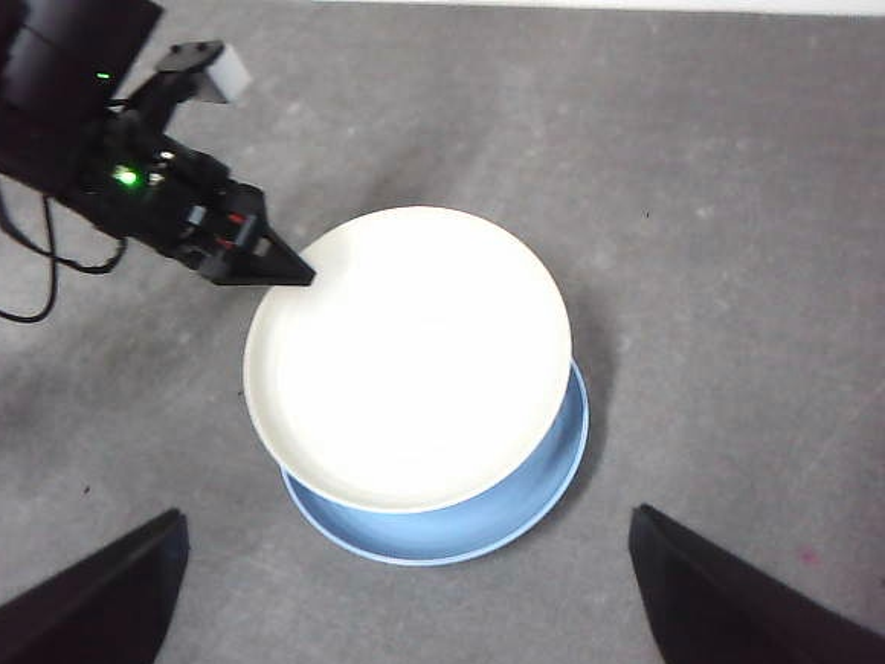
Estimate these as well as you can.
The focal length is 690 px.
Prompt: Please tell me if, in the camera image, the end effector must shift up or down to be aimed at the blue plate seen at (460, 533).
Response: Nudge it down.

Prompt: In the direction the fingers point, how far is the blue plate seen at (460, 533) ahead of the jaws?
Response: About 23.8 cm along the axis.

Prompt: gripper to the blue plate seen at (460, 533): go left or go right?
Response: Going by the photo, right.

Prompt: How much farther forward along the gripper's axis is the white plate seen at (405, 377) than the fingertips?
Response: Roughly 29.4 cm.

